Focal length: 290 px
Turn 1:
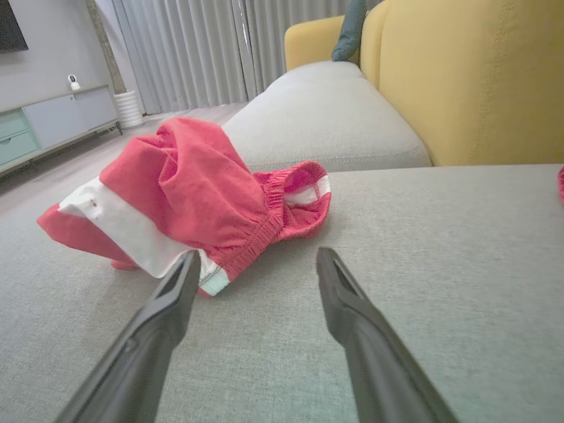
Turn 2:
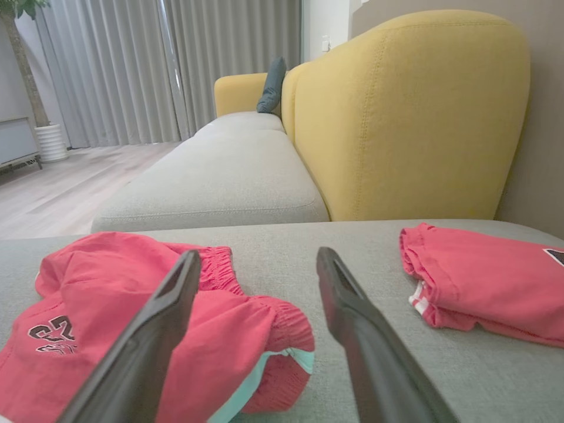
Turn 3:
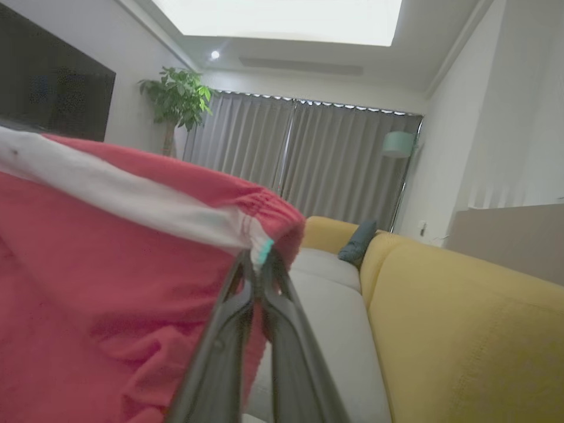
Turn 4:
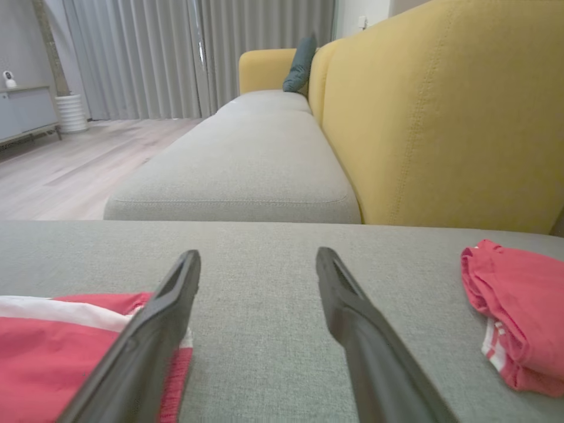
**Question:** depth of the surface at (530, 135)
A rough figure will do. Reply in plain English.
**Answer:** Depth: 18 in.

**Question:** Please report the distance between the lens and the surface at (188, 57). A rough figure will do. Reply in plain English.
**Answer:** Looks like 133 in.

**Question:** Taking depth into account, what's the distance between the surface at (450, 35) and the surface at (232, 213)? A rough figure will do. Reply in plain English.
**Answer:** approx 17 in

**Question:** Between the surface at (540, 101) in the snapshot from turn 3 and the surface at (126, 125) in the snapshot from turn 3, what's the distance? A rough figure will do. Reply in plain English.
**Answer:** Roughly 132 in.

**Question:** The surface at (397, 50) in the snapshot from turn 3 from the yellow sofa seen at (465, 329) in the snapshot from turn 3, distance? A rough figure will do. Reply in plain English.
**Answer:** Looks like 123 in.

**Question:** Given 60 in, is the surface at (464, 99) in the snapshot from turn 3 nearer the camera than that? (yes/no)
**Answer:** No.

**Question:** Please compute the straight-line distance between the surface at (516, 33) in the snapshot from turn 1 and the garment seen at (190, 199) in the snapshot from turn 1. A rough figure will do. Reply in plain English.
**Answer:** 20 in

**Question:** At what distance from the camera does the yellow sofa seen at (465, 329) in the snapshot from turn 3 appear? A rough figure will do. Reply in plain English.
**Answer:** Depth: 19 in.

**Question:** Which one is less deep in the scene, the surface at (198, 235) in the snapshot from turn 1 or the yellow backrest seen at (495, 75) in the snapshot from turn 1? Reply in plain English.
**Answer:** Going with the surface at (198, 235) in the snapshot from turn 1.

